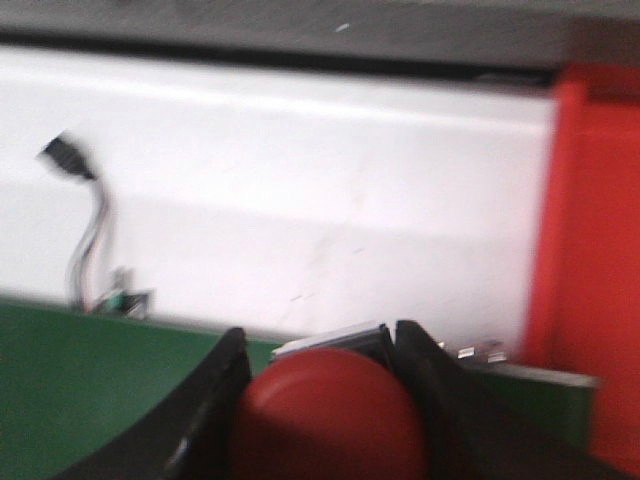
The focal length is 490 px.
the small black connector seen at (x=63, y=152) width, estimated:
1.7 centimeters
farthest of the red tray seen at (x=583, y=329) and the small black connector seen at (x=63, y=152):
the small black connector
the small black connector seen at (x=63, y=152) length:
3.8 centimeters
